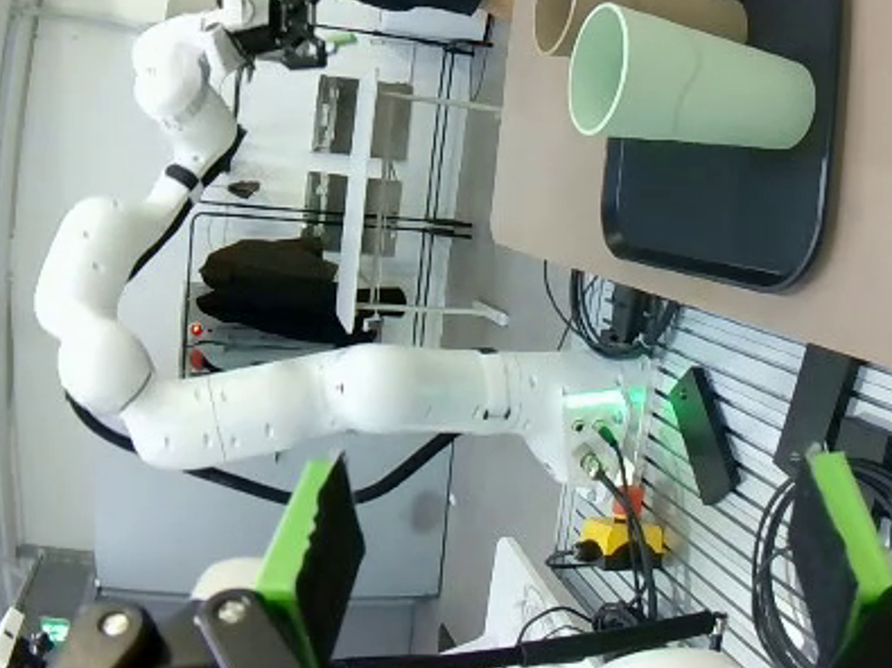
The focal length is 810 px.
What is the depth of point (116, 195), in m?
4.022
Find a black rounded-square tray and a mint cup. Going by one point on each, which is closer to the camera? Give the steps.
Black rounded-square tray: at (735, 215), depth ~ 62.8 cm
Mint cup: at (665, 80), depth ~ 48.6 cm
Comparison: 48.6 < 62.8
Closer: mint cup
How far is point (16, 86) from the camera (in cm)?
357.4
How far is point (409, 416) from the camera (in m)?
0.966
